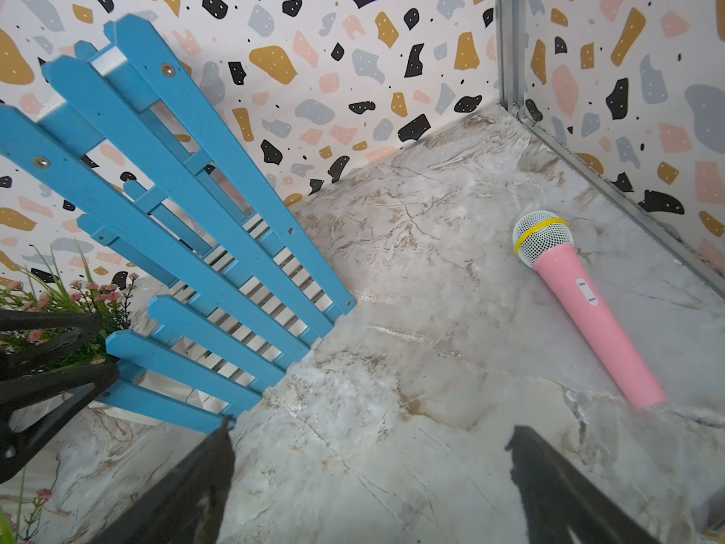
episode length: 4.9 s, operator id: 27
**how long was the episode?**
the episode was 4.9 s long.

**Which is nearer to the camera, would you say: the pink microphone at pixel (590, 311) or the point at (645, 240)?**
Between the pink microphone at pixel (590, 311) and the point at (645, 240), the one that comes first in depth is the pink microphone at pixel (590, 311).

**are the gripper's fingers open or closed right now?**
open, fingers wide apart

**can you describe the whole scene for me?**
a pink toy-like microphone with a yellow band lies on a grey marble-patterned surface, with terrazzo-patterned panels behind it. on the left there's a blue slatted piece that looks like a little fence or chair, plus some pink flowers with green leaves and a dark gripper-like object. two blurry dark gripper fingers poke in from the bottom edge.

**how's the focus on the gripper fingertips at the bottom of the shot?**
blurry and out of focus

